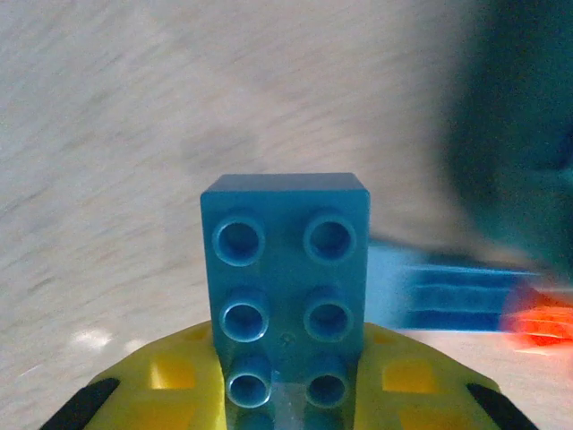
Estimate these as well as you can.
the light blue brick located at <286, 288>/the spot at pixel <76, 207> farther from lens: spot at pixel <76, 207>
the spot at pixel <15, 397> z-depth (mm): 153
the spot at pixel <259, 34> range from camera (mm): 147
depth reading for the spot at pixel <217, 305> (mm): 69
